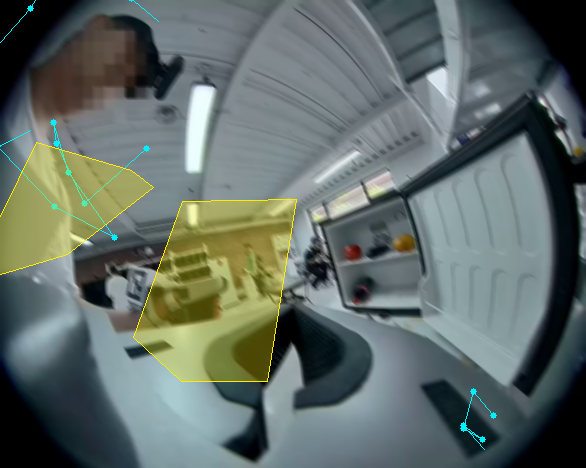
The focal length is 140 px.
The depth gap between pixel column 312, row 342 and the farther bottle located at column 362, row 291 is 0.54 meters.
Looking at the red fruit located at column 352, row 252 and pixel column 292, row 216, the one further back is pixel column 292, row 216.
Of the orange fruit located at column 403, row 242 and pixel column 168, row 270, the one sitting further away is pixel column 168, row 270.
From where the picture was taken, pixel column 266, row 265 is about 4.71 meters away.
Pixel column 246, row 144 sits 1.89 meters from the camera.
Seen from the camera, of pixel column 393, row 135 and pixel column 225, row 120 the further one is pixel column 393, row 135.
